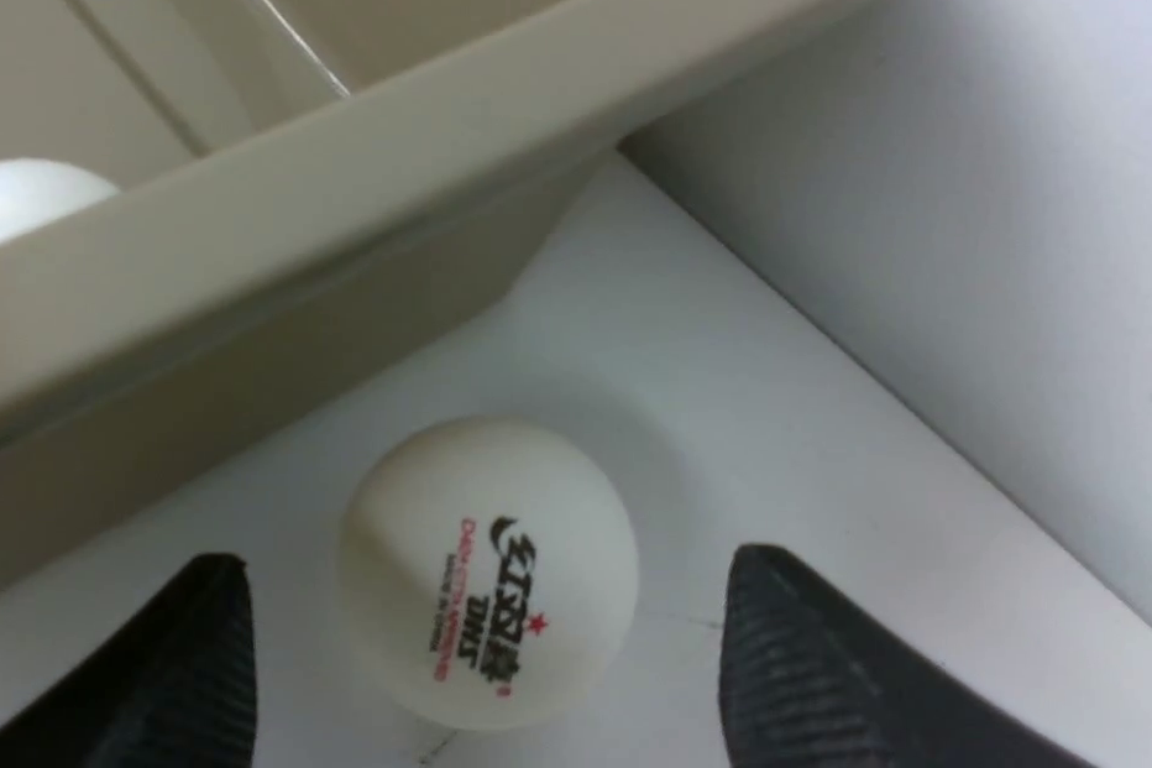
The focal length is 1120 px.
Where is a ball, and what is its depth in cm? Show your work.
Location: (488, 559)
Opposite edges: (339, 574), (637, 574)
Span in pixels = 637 - 339 = 298 px
True span: about 3.7 cm
Depth = focal length * true span / span in pixels = 1120 * 3.7 / 298 = 13.9 cm
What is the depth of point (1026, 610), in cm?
17.3
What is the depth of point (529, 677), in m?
0.131
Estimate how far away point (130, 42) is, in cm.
22.1
